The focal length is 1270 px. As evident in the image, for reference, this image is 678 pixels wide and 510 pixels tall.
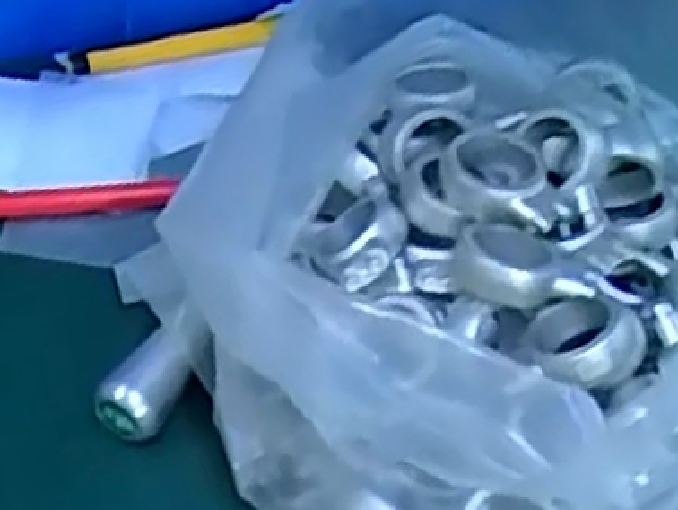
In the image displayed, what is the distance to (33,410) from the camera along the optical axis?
37.5 cm

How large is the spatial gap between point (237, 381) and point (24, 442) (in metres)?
0.068

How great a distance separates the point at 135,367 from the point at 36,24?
0.169 meters

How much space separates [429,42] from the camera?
1.228 ft

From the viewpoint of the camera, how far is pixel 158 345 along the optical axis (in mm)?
380

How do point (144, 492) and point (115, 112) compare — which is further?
point (115, 112)

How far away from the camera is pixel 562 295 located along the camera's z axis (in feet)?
1.037

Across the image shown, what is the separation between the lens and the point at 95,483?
36.6 centimetres

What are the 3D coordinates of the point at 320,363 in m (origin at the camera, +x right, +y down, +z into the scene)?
(-0.005, 0.028, 0.325)

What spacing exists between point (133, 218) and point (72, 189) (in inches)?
0.95

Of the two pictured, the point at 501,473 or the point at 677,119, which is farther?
the point at 677,119

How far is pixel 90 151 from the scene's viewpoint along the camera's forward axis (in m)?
0.448

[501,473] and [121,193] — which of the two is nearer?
[501,473]

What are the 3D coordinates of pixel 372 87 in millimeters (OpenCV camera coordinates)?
(9, -48, 368)

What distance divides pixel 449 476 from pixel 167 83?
21.4 cm

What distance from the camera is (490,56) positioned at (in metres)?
0.381

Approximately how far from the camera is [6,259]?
415 mm

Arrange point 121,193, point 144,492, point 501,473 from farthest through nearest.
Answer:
1. point 121,193
2. point 144,492
3. point 501,473

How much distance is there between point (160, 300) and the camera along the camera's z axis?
0.389 metres

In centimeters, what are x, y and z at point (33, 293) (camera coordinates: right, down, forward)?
(-10.0, 1.3, 40.6)

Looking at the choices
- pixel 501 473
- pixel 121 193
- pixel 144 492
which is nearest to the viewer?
pixel 501 473

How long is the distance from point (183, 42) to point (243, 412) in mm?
184
